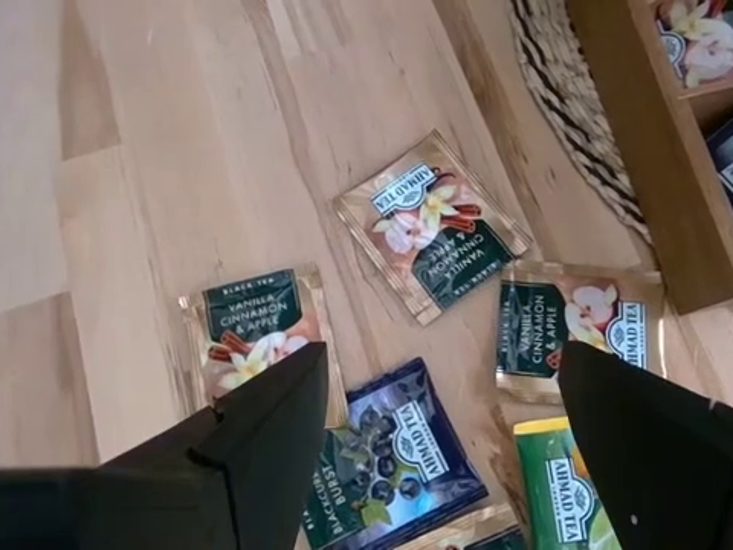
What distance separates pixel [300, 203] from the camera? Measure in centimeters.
I'd estimate 24.8 centimeters.

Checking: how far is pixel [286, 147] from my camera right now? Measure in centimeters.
Roughly 25.7 centimeters from the viewpoint.

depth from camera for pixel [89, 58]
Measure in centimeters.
Somewhere near 28.2 centimeters.

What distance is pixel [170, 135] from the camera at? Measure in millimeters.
Somewhere near 265 millimeters.

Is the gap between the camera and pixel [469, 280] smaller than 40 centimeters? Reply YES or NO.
YES.

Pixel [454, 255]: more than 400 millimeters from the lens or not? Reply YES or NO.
NO.

